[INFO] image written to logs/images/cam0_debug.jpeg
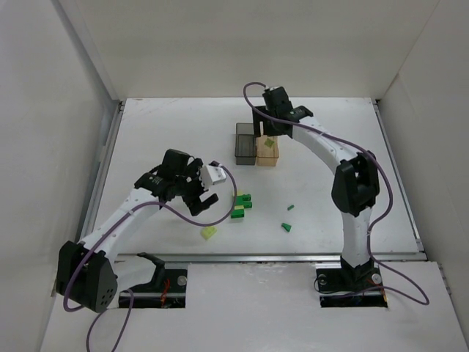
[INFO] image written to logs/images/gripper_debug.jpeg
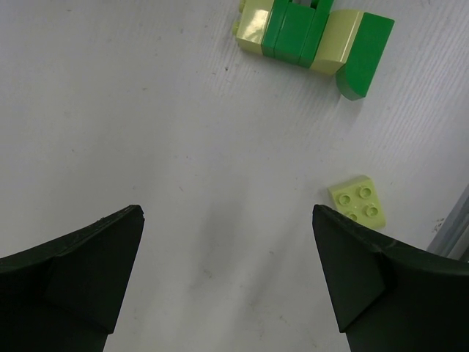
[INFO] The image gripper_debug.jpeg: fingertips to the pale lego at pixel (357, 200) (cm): 12.1
